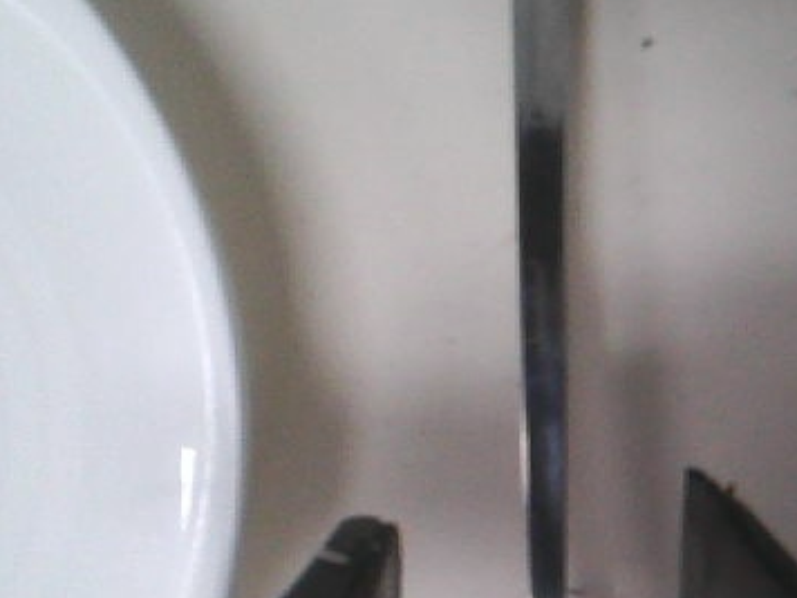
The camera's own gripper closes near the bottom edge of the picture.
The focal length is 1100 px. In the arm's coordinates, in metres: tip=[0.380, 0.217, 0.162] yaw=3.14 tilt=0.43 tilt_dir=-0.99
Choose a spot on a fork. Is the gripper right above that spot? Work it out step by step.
Fork: at (538, 343)
Where the gripper would land: (622, 513)
Gap right in the image ≈ -0.011 m
Gap up in the image ≈ 0.024 m
Image right, in the arm's axes = (cos(yaw), sin(yaw)) = (cos(3.14), sin(3.14)) = (-1.000, 0.002)
Image up, in the arm's axes = (-sin(yaw), cos(yaw)) = (-0.002, -1.000)
Move = gap right × image right + gap up × image up = -0.011 × (-1.000, 0.002) + 0.024 × (-0.002, -1.000) = (0.011, -0.024) m
New position = tip + move = (0.380, 0.217) + (0.011, -0.024) = (0.391, 0.193) m
Length of the move = √(0.011² + (-0.024)²) = 0.026 m
Lined up (within 0.02 m)? 0.026 ≥ 0.02, so no
